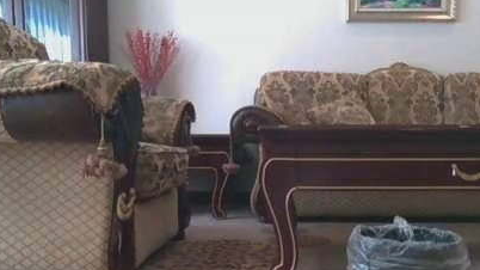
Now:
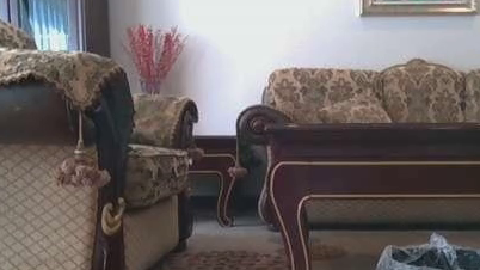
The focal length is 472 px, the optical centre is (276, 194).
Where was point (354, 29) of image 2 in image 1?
[340, 34]
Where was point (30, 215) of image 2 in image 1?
[55, 203]
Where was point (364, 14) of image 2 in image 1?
[350, 21]
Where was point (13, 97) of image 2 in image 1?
[47, 102]
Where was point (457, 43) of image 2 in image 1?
[437, 48]
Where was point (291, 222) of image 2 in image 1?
[280, 211]
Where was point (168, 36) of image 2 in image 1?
[165, 39]
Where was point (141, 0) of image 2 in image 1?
[139, 5]
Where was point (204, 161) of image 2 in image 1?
[200, 158]
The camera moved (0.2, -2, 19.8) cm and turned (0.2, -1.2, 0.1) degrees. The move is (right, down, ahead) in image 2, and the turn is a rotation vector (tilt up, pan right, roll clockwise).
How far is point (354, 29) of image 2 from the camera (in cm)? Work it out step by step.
Match in image 1: (340, 34)
Lens distortion: small
Corrected for the turn = (340, 34) rotated by (-0.2, 1.2, -0.1) degrees = (350, 35)
Disparity in y = 35 − 29 = 6 px, too small to triangulate
Depth ≈ 330.2 cm
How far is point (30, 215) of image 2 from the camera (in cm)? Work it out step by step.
Match in image 1: (55, 203)
Lens distortion: small
Corrected for the turn = (55, 203) rotated by (-0.2, 1.2, -0.1) degrees = (67, 205)
Disparity in x = 67 − 30 = 37 px
Pixels from centre = 67 − 276 = -209 px
Depth = (focal length × move right − pixels from centre × move ahead) / disparity = (472 × 0.2 − (-209) × 19.8) / 37 = (94.4 − (-4138.2)) / 37 = 4232.6 / 37 = 114.4 cm
